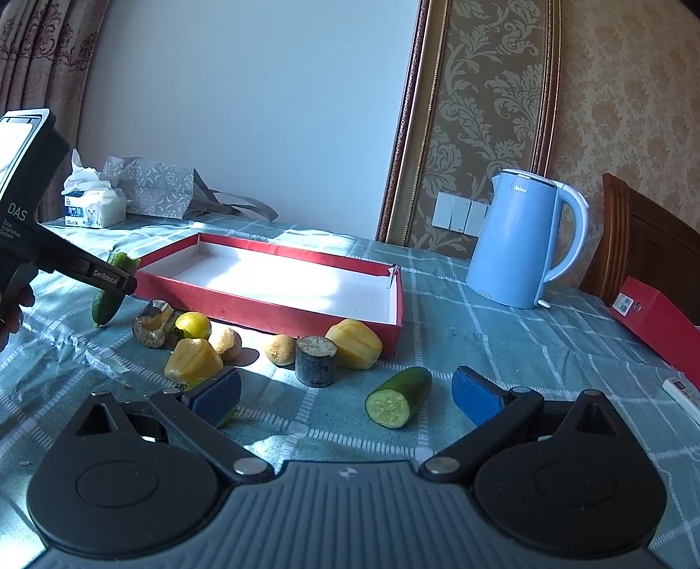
Input: From the camera's point of view, is point <243, 427> or point <86, 315> farther away? Tell me briefly.
Output: Point <86, 315> is farther.
Input: Distance of point <432, 368> from the lens? Tell me briefly.
Output: It's about 31.1cm away.
Input: Guess how far point <564, 525> is from the lens. Tell me briefly.
Output: It's about 3.4cm away.
Input: From the camera, how far is point <436, 356>? Tell me briefly.
Output: I'd say 33.3cm.
Input: Camera distance of point <509, 320>? Tell me briefly.
Output: It's about 45.6cm away.
Input: how far away is point <621, 249> from the camera in this shot
Tell me briefly.
Output: I'd say 68.0cm.
